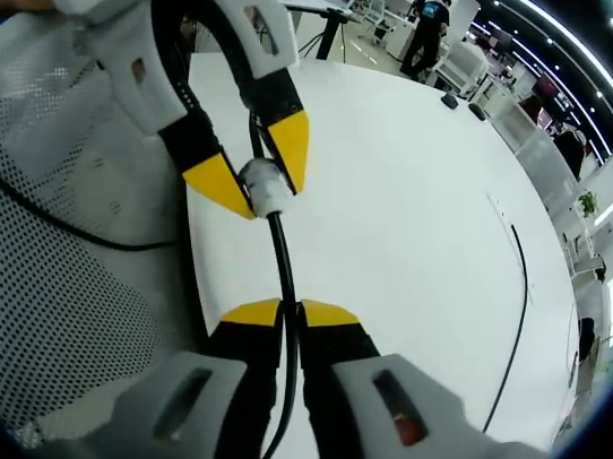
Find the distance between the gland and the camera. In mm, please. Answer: 118
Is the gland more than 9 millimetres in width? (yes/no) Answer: Yes
